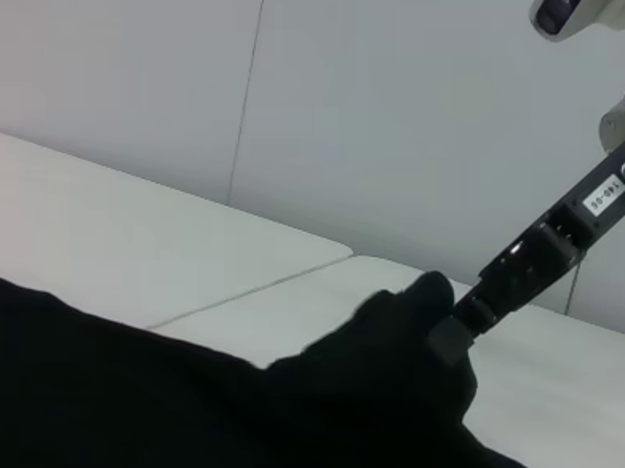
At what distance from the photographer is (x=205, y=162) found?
103.7cm

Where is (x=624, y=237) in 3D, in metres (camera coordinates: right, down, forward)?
(0.277, 0.003, 0.869)

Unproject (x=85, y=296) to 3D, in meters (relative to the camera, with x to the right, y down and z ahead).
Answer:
(-0.159, 0.044, 0.685)

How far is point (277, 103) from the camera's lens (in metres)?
0.993

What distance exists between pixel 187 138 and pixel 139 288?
348mm

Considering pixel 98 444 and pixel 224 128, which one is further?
pixel 224 128

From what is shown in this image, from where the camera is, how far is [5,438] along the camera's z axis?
1.553 feet

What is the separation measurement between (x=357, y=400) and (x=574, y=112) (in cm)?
46.9

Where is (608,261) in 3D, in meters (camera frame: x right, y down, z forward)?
(0.265, 0.024, 0.876)

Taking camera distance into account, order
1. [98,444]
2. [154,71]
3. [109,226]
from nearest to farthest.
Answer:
[98,444] → [109,226] → [154,71]

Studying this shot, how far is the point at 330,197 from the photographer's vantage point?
0.985 meters

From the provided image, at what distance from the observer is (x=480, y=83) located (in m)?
0.906

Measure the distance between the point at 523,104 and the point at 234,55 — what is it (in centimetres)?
30.2

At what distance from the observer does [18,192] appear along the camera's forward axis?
2.980 ft

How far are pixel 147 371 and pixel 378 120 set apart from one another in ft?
1.493

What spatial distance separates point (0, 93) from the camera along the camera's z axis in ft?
3.691

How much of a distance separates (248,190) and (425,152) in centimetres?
19.9

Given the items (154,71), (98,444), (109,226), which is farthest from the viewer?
(154,71)

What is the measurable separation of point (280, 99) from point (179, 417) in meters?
0.526

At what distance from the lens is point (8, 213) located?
32.91 inches

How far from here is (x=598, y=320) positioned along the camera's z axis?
2.897 feet
